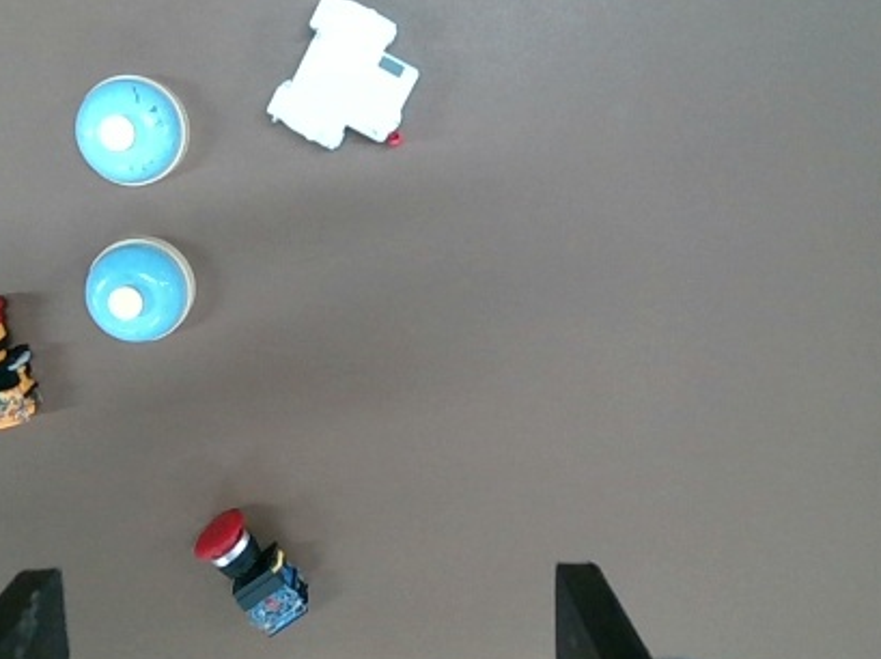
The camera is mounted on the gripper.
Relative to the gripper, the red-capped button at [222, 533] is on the left.
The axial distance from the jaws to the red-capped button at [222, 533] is 349 millimetres.
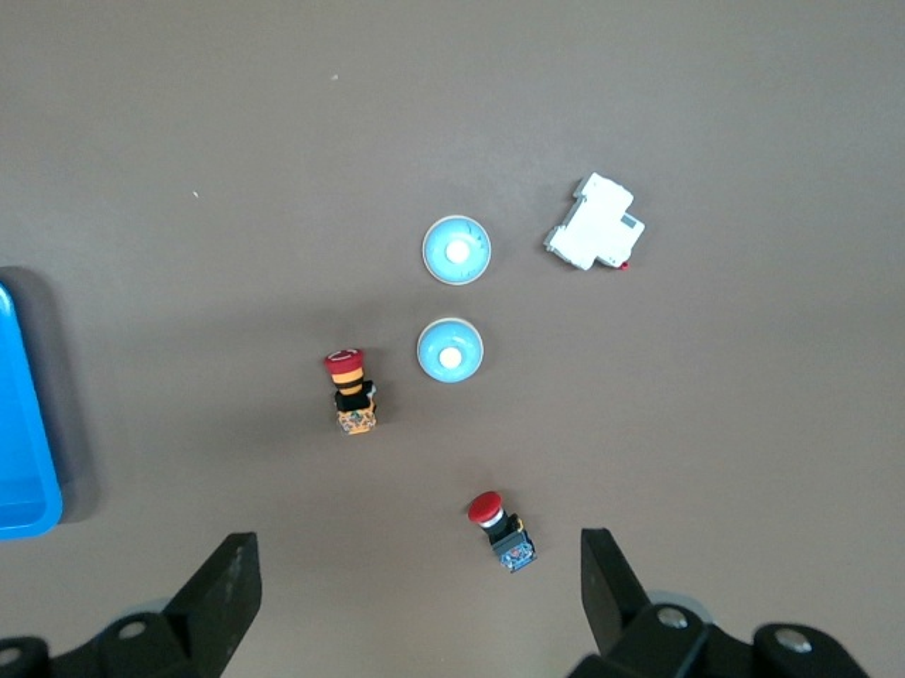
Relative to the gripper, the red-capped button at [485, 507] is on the right.
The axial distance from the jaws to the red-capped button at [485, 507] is 368 millimetres.
